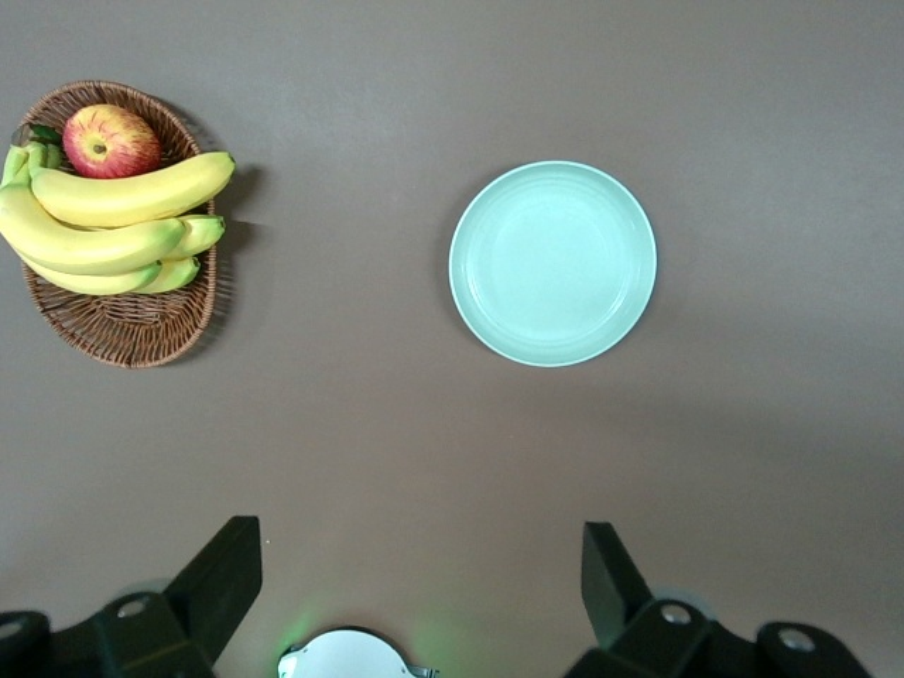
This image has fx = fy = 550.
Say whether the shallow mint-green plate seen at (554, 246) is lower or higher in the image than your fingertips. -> higher
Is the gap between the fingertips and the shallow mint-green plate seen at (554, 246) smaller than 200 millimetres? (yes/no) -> no
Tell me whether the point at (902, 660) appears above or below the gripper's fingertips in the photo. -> below
